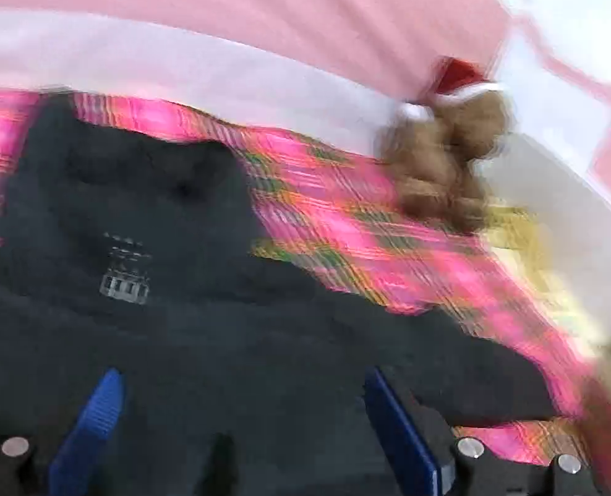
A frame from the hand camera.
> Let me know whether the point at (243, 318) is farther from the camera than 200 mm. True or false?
true
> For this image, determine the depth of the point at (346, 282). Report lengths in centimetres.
It's roughly 49.1 cm from the lens.
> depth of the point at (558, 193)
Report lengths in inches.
Its depth is about 43.0 in.
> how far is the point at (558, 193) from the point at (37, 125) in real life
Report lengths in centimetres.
Roughly 139.3 cm.
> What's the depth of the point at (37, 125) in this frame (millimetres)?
It's roughly 273 mm from the lens.
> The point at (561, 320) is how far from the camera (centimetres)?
It's about 87.3 cm away.
